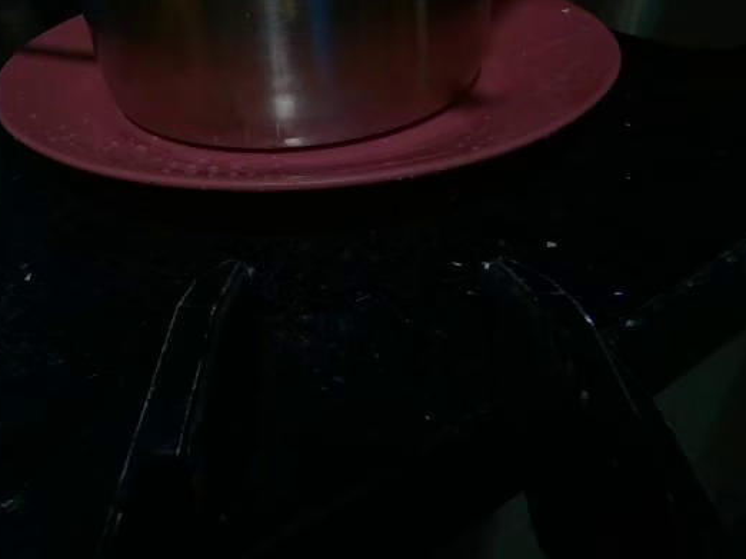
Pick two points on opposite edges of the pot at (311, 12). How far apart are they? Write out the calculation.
True size ≈ 13.0 cm
Endpoints: (87, 20), (487, 6)
Size in the image = √((487 − 87)² + (20 − 6)²) = 400 px
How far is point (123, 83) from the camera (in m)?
0.17
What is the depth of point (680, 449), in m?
0.06
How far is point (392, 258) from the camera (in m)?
0.13
